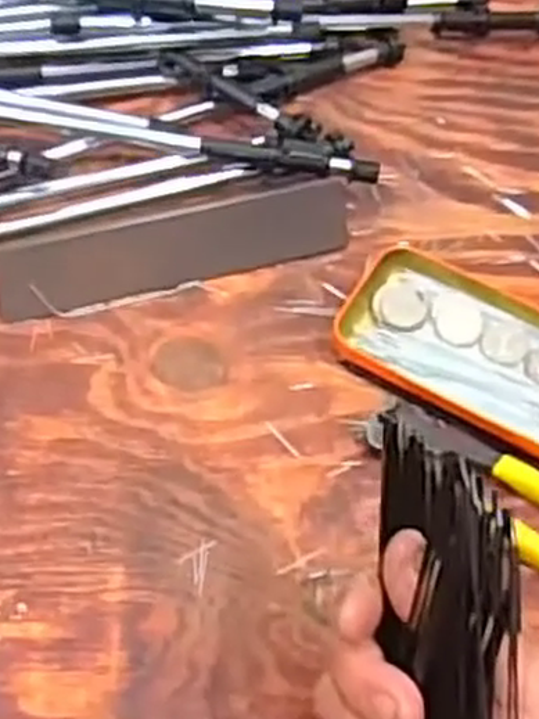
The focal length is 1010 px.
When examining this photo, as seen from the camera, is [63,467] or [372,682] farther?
[63,467]

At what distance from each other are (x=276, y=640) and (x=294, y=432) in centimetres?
10.5

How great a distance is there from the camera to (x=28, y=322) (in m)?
0.517

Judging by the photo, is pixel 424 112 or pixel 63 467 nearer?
pixel 63 467

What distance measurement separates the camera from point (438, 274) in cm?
55.1

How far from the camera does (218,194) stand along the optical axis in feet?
1.880

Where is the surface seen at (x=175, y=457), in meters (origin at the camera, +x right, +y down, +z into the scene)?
(-0.045, 0.047, 0.481)

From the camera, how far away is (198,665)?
1.405 feet

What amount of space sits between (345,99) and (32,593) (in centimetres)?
36.6

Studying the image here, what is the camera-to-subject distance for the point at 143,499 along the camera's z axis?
46.8 cm

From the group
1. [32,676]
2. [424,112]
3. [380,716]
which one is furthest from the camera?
[424,112]

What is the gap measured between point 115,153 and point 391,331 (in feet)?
0.655

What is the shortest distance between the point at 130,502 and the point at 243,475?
0.055 m

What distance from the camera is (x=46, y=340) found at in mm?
512

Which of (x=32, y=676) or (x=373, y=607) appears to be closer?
(x=373, y=607)

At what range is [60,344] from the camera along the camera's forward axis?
1.677 ft

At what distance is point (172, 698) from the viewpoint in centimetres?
42.0

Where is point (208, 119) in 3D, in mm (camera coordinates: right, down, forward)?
(-38, -148, 619)

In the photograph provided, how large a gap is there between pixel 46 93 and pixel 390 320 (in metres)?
0.253

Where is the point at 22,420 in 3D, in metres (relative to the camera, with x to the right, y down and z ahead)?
(-0.120, 0.030, 0.484)

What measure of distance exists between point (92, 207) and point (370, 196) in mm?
162

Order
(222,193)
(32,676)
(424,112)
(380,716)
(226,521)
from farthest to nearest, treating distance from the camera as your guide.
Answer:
(424,112) > (222,193) > (226,521) > (32,676) > (380,716)

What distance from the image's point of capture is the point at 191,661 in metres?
0.428
